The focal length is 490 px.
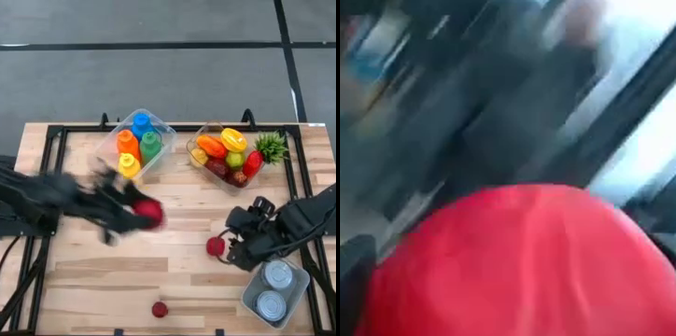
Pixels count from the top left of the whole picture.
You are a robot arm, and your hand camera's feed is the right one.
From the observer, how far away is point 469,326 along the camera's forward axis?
71mm

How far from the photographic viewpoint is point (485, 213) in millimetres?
87

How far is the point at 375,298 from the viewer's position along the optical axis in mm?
83

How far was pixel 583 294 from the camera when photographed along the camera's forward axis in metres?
0.075

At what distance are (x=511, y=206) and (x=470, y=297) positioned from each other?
0.064 feet

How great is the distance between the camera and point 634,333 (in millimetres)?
73

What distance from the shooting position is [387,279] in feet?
0.276

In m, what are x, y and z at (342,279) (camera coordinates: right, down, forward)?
(-0.029, 0.019, 0.084)

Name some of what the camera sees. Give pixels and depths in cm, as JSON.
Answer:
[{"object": "smooth red round fruit", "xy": [537, 303], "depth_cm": 7.3}]

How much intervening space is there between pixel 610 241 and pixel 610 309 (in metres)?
0.013

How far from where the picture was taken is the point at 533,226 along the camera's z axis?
0.083 metres

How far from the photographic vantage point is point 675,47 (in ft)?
1.845

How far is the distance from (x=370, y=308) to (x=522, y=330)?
29 mm

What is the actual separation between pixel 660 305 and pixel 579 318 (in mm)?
14

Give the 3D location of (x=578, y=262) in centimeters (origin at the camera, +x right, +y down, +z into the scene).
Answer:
(1.1, 1.5, 7.9)
